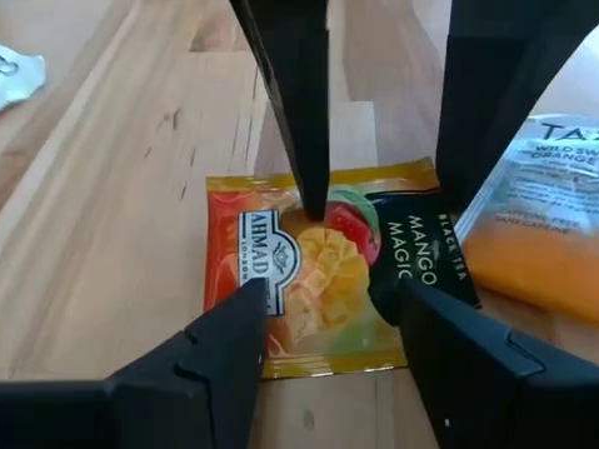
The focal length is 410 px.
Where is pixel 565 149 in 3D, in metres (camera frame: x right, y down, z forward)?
(0.079, -0.022, 0.118)

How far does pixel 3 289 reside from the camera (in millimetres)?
103

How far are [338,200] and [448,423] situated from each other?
0.197ft

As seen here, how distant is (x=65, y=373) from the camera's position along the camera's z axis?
9.0 centimetres

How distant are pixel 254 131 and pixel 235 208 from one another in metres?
0.03

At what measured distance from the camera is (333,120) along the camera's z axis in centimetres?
13.3

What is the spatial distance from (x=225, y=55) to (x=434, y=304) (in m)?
0.12

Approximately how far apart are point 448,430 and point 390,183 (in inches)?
2.53

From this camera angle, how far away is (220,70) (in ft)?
0.49

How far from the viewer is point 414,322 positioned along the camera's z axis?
92mm

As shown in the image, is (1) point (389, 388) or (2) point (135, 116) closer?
(1) point (389, 388)

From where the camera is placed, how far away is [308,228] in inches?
4.26

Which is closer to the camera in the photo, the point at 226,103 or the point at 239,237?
the point at 239,237

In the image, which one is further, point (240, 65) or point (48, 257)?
point (240, 65)

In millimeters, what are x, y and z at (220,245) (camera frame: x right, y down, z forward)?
(-21, 6, 106)

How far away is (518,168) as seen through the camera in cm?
11.7

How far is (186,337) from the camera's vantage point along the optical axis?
70 millimetres
